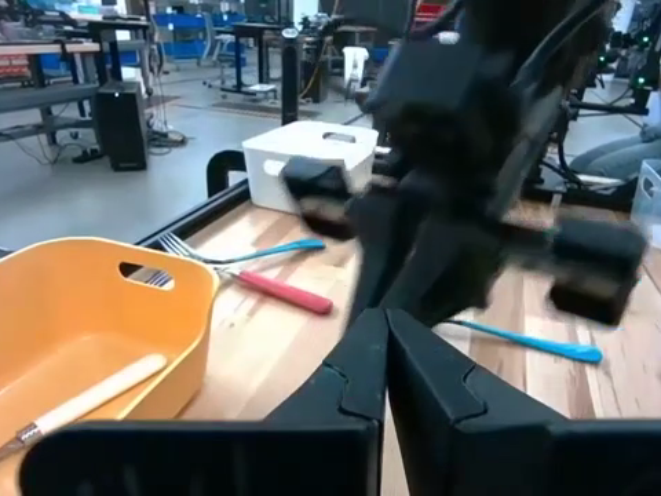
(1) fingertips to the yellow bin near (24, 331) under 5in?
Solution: no
